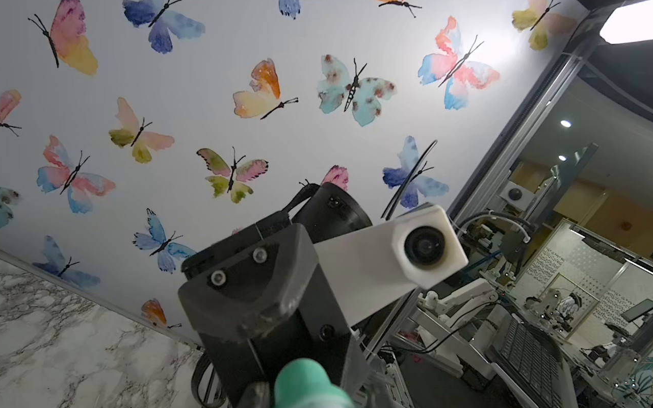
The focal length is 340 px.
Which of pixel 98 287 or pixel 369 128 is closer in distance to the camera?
pixel 369 128

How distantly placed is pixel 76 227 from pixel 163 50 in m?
0.402

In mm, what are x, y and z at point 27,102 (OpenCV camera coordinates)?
(-571, -182, 623)

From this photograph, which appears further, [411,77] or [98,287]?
[98,287]

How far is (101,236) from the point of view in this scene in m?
0.719

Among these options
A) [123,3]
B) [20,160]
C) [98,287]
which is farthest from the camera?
[98,287]

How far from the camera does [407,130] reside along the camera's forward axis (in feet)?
2.282

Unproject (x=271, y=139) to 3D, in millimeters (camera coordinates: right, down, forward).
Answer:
(-111, -121, 684)

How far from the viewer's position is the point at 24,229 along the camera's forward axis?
2.294 feet

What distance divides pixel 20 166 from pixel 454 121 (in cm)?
87.5

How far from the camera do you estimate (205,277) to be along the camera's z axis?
0.543ft

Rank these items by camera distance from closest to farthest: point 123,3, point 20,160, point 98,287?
point 123,3, point 20,160, point 98,287

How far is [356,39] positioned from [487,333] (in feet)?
1.820

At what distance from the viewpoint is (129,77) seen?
0.628 meters

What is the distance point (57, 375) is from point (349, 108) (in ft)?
2.168

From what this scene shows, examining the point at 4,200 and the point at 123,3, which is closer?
the point at 123,3

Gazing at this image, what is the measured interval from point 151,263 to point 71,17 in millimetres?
470

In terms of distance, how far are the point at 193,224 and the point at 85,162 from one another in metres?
0.240

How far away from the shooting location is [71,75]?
0.617 m

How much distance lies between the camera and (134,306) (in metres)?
0.777

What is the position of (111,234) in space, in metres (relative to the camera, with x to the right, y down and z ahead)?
(-0.468, 0.063, 0.719)

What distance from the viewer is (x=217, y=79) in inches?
25.26

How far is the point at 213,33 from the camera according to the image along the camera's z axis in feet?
2.024
